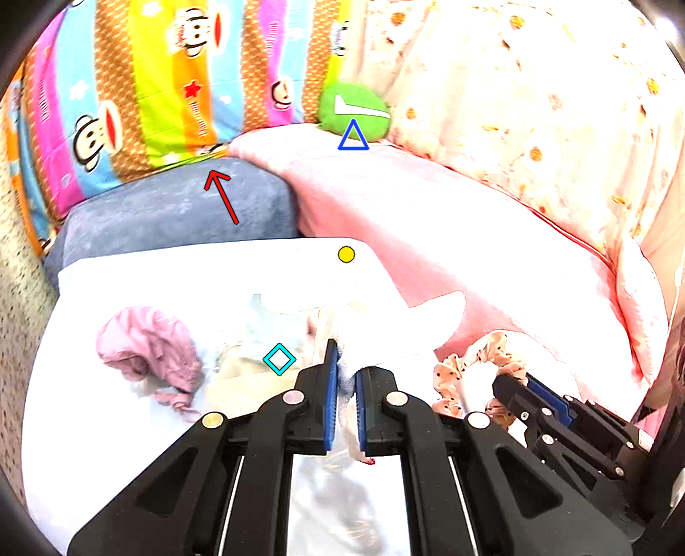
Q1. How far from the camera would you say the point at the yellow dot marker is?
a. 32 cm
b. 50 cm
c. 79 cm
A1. b

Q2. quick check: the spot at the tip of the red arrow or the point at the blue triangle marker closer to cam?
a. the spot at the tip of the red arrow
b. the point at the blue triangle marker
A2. a

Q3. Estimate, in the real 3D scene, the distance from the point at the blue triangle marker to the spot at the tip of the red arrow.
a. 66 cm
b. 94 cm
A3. a

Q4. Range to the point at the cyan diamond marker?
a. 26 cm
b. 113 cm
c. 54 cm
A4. a

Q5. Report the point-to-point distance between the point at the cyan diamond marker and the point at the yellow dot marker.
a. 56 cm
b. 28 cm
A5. b

